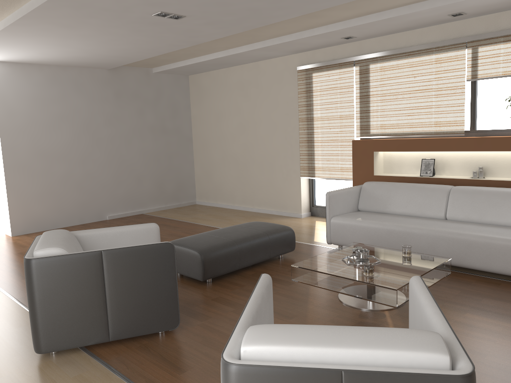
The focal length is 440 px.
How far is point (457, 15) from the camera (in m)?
4.657
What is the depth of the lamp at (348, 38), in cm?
565.1
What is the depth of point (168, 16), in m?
4.221
